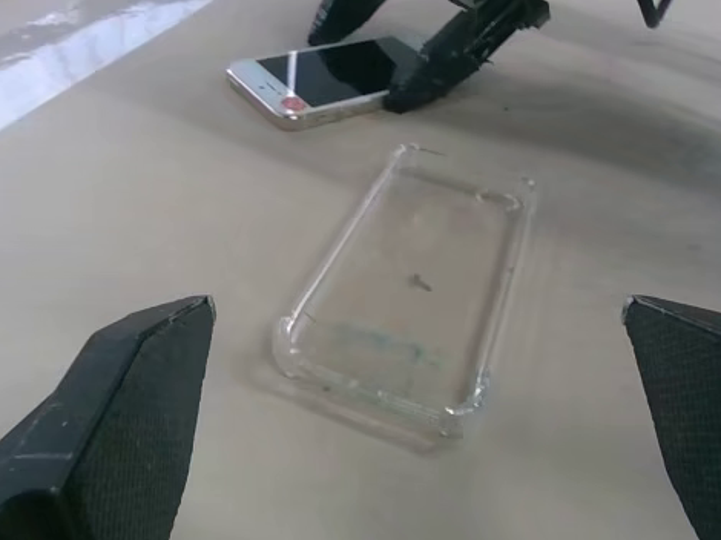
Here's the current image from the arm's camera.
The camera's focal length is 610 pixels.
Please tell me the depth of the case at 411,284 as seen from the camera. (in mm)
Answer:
~189mm
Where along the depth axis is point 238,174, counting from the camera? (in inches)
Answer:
~8.8in
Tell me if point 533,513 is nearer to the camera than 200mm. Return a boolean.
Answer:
true
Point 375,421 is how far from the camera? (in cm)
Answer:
~14.6cm
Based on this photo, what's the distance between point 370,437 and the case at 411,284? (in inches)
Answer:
~2.4in
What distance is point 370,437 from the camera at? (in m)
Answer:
~0.142m
